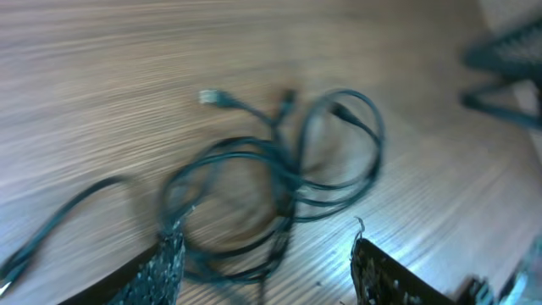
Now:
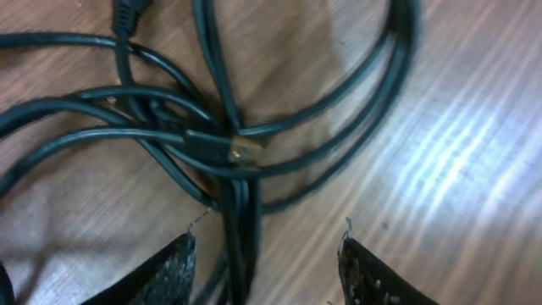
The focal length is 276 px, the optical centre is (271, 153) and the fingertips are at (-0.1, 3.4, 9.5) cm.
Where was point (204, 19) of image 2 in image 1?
[305, 128]
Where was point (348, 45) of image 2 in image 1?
[352, 166]
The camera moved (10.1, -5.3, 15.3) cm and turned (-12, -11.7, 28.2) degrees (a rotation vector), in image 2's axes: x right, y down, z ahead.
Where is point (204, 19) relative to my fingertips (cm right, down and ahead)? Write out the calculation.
Match in image 1: (305, 128)
Lens distortion: small
Corrected for the turn = (305, 128) rotated by (12, 11.7, -28.2) degrees = (333, 38)
Shift in x = 333 − 204 = 129 px
Pixels from centre = 333 − 271 = 62 px
Depth = (focal length × move right − pixels from centre × move ahead) / shift = (276 × 10.1 − 62 × 15.3) / 129 = (2787.6 − 948.6) / 129 = 1839 / 129 = 14.3 cm
Right of the camera = (x − centre x) × depth / focal length = (204 − 271) × 14.3 / 276 = -3.5 cm
Down from the camera = (y − centre y) × depth / focal length = (19 − 153) × 14.3 / 276 = -6.9 cm
From the fingertips = (right, down, depth) − fingertips = (-3.5, -6.9, 14.3) − (-0.1, 3.4, 9.5) = (-3.4, -10.3, 4.8) cm
Would the fingertips close on that exact spot? no
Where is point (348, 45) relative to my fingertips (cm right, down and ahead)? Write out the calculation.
Match in image 1: (352, 166)
Lens distortion: small
Corrected for the turn = (352, 166) rotated by (12, 11.7, -28.2) degrees = (400, 49)
Shift in x = 400 − 348 = 52 px
Pixels from centre = 400 − 271 = 129 px
Depth = (focal length × move right − pixels from centre × move ahead) / shift = (276 × 10.1 − 129 × 15.3) / 52 = (2787.6 − 1973.7) / 52 = 813.9 / 52 = 15.7 cm
Right of the camera = (x − centre x) × depth / focal length = (348 − 271) × 15.7 / 276 = 4.4 cm
Down from the camera = (y − centre y) × depth / focal length = (45 − 153) × 15.7 / 276 = -6.1 cm
From the fingertips = (right, down, depth) − fingertips = (4.4, -6.1, 15.7) − (-0.1, 3.4, 9.5) = (4.5, -9.5, 6.2) cm
Would the fingertips close on that exact spot? no
